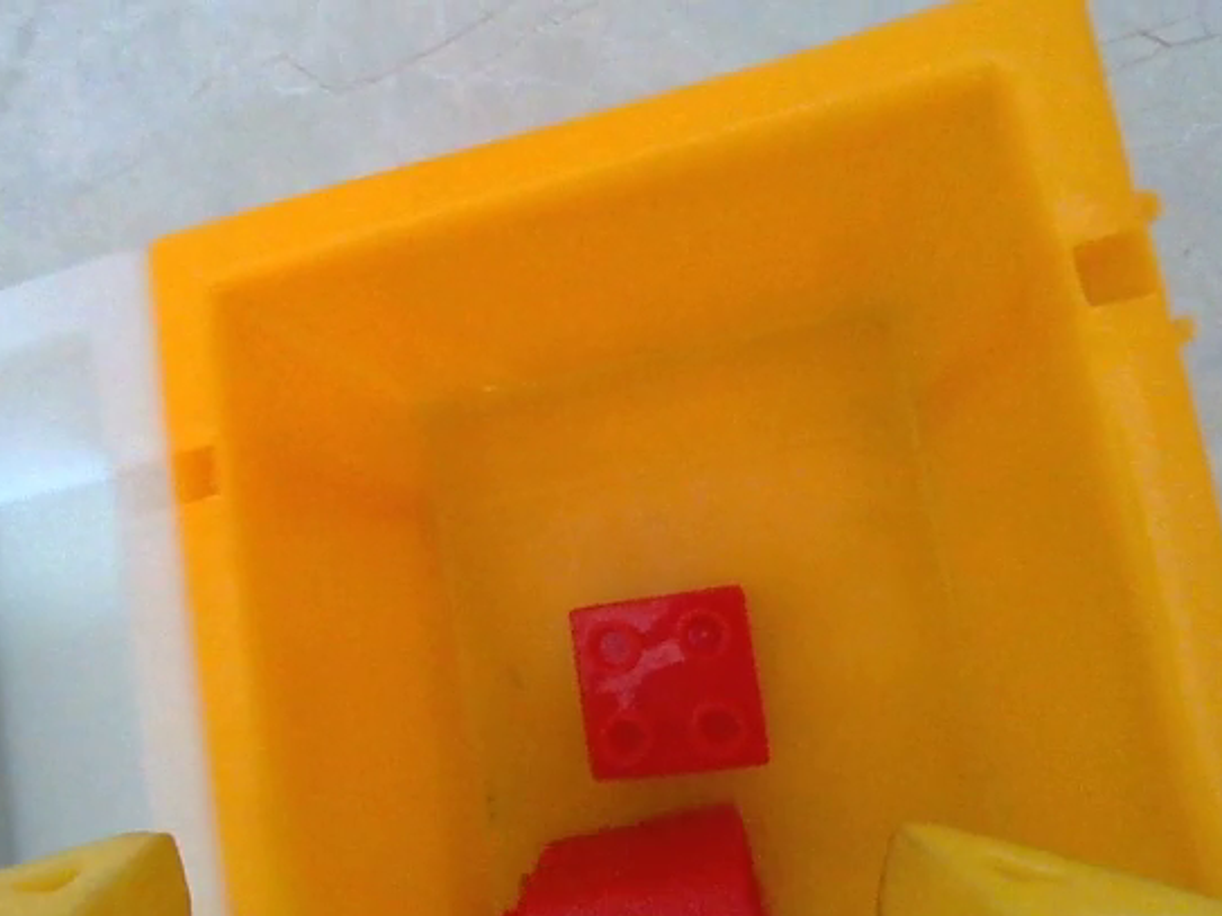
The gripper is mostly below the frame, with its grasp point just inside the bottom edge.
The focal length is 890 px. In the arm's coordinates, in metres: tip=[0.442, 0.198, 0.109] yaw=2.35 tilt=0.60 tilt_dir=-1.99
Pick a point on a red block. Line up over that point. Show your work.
Red block: at (669, 687)
Spot straight below the gripper: (620, 775)
Error right in the image ≈ 0.010 m
Error up in the image ≈ 0.016 m
Image right, in the arm's axes = (cos(yaw), sin(yaw)) = (cos(2.35), sin(2.35)) = (-0.703, 0.711)
Image up, in the arm's axes = (-sin(yaw), cos(yaw)) = (-0.711, -0.703)
Move = error right * image right + error up * image up = 0.010 * (-0.703, 0.711) + 0.016 * (-0.711, -0.703) = (-0.018, -0.004) m
New position = tip + move = (0.442, 0.198) + (-0.018, -0.004) = (0.424, 0.194) m
Length of the move = sqrt((-0.018)^2 + (-0.004)^2) = 0.018 m
Already lined up (within 0.02 m)? 0.018 < 0.02, so yes
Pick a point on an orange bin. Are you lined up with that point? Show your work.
Orange bin: at (809, 327)
Spot straight below the gripper: (620, 775)
Error right in the image ≈ 0.036 m
Error up in the image ≈ 0.084 m
Image right, in the arm's axes = (cos(yaw), sin(yaw)) = (cos(2.35), sin(2.35)) = (-0.703, 0.711)
Image up, in the arm's axes = (-sin(yaw), cos(yaw)) = (-0.711, -0.703)
Move = error right * image right + error up * image up = 0.036 * (-0.703, 0.711) + 0.084 * (-0.711, -0.703) = (-0.085, -0.033) m
New position = tip + move = (0.442, 0.198) + (-0.085, -0.033) = (0.357, 0.165) m
Length of the move = sqrt((-0.085)^2 + (-0.033)^2) = 0.091 m
Lined up (within 0.02 m)? 0.091 >= 0.02, so no
